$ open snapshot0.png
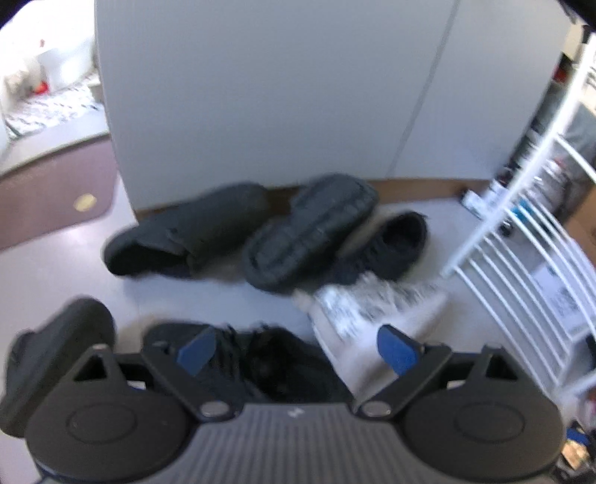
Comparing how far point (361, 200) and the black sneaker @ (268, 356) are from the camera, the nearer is the black sneaker @ (268, 356).
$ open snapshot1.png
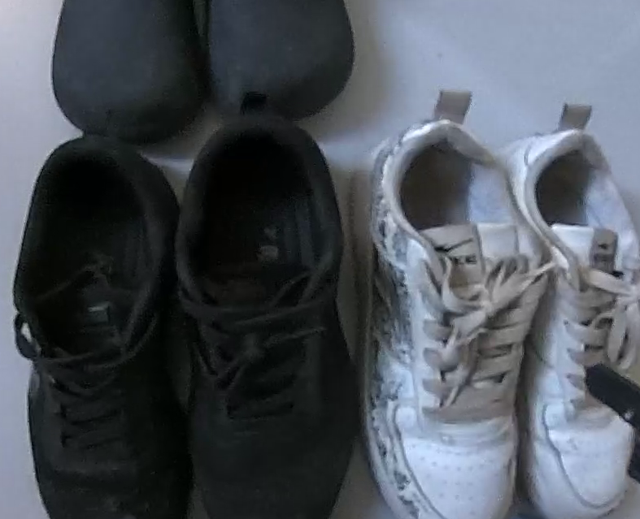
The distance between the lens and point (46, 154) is 42 centimeters.
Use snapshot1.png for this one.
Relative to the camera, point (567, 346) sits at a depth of 35 centimeters.
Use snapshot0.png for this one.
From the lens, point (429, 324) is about 27 centimeters away.
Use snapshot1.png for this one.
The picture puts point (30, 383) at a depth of 34 centimeters.
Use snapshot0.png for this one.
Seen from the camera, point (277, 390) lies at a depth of 28 centimeters.
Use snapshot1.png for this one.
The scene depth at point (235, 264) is 37 centimeters.
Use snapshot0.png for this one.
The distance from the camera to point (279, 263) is 39 centimeters.
